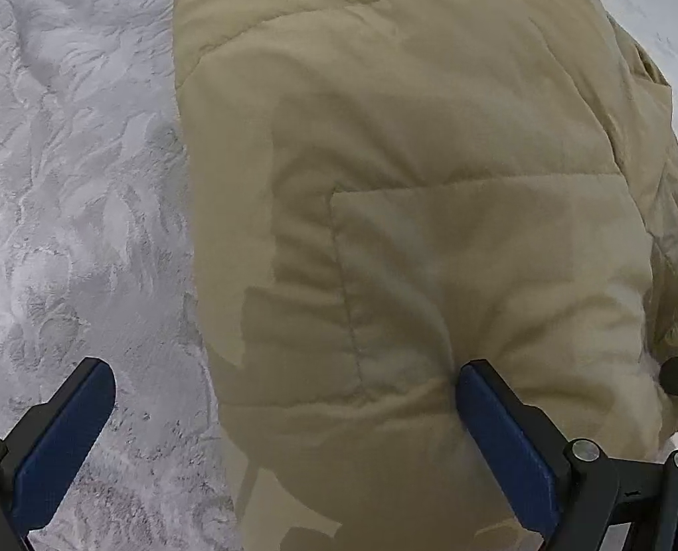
[request] the depth at the spot at column 573, row 404?
[reply] The camera is separated from the spot at column 573, row 404 by 11.5 cm.
[request] the depth at the spot at column 309, row 220?
[reply] The camera is separated from the spot at column 309, row 220 by 11.2 cm.
[request] the depth at the spot at column 426, row 208?
[reply] The camera is separated from the spot at column 426, row 208 by 11.7 cm.
